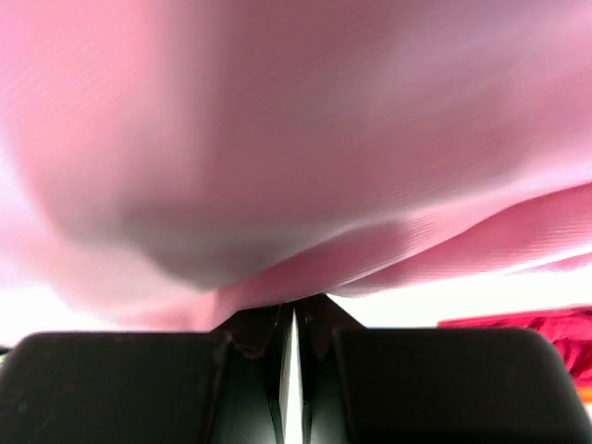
Q1. Estimate how far from the lens the spot at (446, 169) is.
A1. 0.084m.

Q2. What's the distance to the spot at (330, 136) from the camera position?
A2. 0.080m.

Q3. distance from camera to the spot at (171, 250)?
A3. 0.107m.

Q4. What is the distance between the spot at (330, 136) and the spot at (171, 250), measured point to point?
A4. 0.059m.

Q5. What distance separates the spot at (107, 156) from the camera?
A5. 0.084m.

Q6. what is distance of the spot at (36, 22) to the camera
A6. 0.066m.

